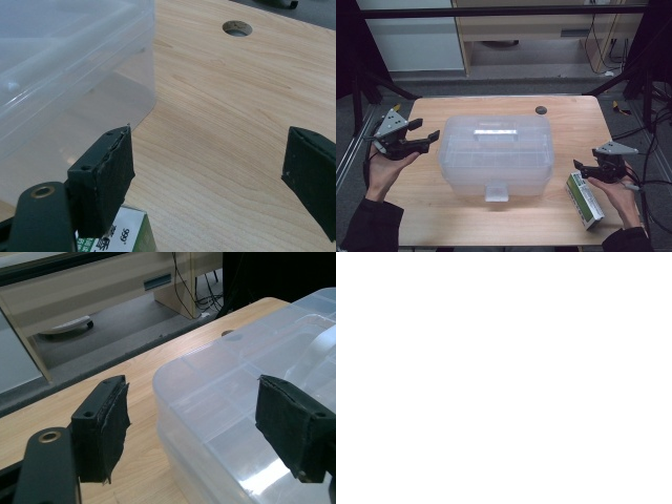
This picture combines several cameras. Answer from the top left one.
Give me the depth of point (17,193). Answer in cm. Around 16.7 cm.
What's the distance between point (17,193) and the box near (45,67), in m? It's about 0.093 m.
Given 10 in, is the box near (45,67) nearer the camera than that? yes
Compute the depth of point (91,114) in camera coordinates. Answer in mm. It's 185 mm away.
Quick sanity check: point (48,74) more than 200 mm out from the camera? no
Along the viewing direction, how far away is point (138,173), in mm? Around 220 mm.
